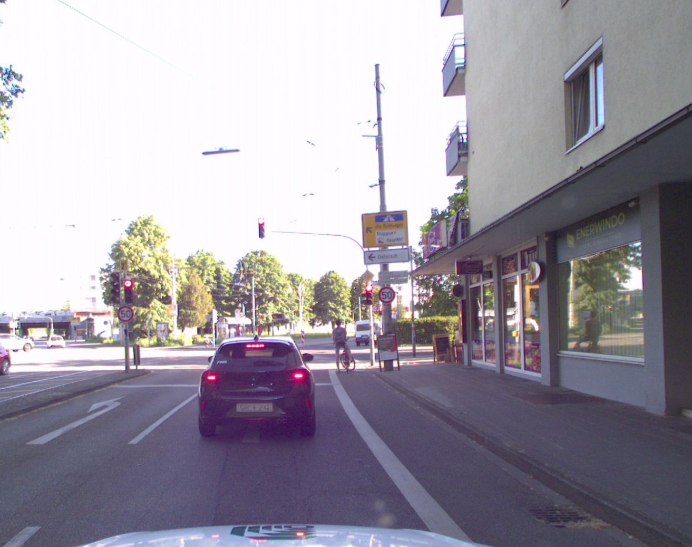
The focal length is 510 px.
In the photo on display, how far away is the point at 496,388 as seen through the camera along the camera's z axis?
1095cm

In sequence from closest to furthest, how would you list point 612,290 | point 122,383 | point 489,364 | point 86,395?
1. point 612,290
2. point 86,395
3. point 122,383
4. point 489,364

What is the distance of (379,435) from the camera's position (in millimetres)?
7237

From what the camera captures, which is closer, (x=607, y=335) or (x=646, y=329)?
(x=646, y=329)

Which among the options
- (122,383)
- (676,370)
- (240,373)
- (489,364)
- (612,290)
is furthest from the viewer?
(489,364)

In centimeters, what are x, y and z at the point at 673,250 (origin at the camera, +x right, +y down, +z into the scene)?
(438, -26, 792)

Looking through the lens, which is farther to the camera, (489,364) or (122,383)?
(489,364)

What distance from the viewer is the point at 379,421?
27.1 ft

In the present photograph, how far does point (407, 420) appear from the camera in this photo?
334 inches

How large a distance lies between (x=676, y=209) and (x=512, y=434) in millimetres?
3920

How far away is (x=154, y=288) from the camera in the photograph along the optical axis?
55.9 metres

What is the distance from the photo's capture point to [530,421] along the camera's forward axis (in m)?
7.53

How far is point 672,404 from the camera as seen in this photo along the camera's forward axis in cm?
770

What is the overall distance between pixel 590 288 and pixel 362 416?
5.58 m

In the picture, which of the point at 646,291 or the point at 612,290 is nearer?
the point at 646,291

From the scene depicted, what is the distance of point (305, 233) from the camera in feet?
69.4

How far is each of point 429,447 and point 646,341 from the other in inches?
149

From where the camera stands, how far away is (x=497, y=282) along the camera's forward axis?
47.8ft

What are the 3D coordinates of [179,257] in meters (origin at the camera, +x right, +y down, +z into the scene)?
(-20.44, -1.98, 60.08)

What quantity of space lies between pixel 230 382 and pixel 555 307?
24.2 ft

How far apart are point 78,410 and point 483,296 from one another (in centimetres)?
1165

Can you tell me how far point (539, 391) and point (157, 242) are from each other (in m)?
53.4

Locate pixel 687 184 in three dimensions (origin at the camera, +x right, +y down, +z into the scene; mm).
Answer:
(4553, -1142, 8030)
